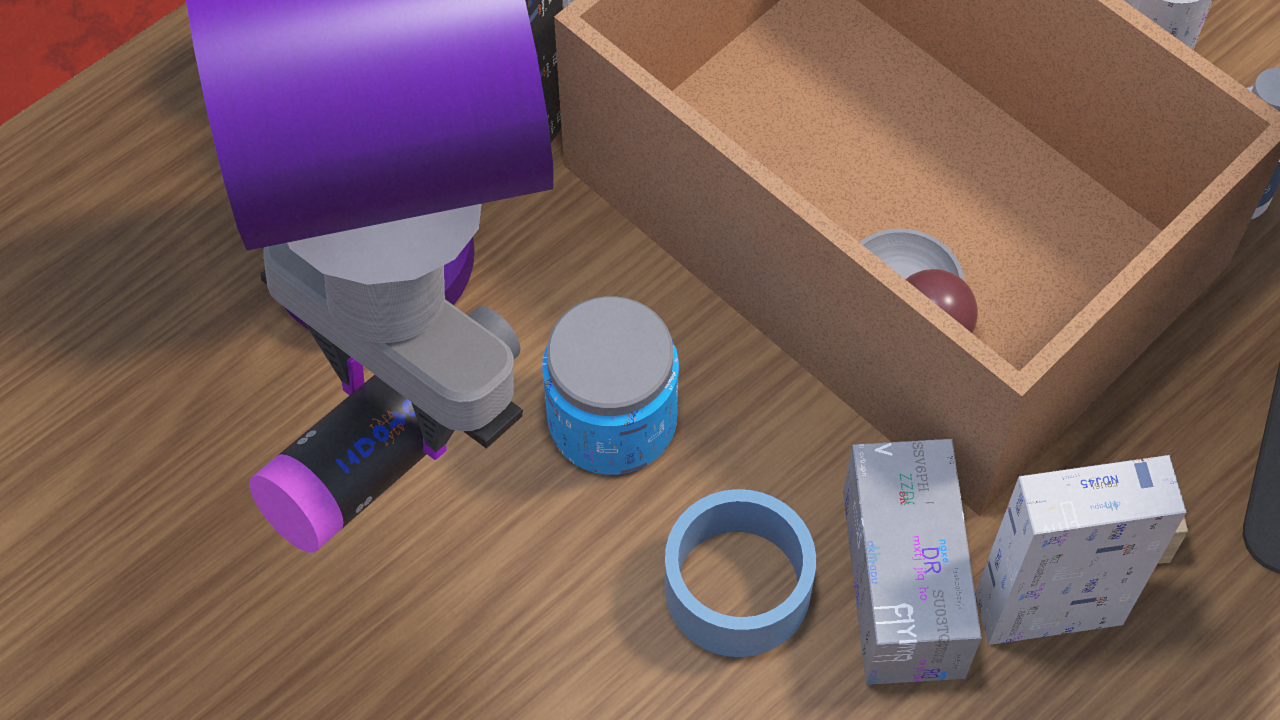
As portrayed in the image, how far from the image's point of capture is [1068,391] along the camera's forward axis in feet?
4.187

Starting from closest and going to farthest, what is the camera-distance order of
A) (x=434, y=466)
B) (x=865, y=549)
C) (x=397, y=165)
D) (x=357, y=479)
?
(x=397, y=165) → (x=357, y=479) → (x=865, y=549) → (x=434, y=466)

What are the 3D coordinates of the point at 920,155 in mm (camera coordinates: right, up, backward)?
(196, 143, -1454)

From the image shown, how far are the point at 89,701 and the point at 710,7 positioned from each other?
2.024 feet

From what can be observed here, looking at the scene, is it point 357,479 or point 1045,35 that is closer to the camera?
point 357,479

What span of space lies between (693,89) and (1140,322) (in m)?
0.368

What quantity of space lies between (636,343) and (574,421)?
0.202ft

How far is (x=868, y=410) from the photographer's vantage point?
4.422 ft

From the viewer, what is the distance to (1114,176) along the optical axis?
1.424m

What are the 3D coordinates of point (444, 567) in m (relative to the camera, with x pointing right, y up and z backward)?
(-0.123, -0.131, -1.314)

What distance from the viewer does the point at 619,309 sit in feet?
4.231

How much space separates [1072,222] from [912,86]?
0.153 meters

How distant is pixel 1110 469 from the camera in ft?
3.777

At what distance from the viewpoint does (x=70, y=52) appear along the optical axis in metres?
2.324

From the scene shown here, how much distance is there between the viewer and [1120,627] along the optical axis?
129.3 cm

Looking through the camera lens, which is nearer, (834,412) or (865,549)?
(865,549)

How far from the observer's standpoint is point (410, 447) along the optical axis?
926mm
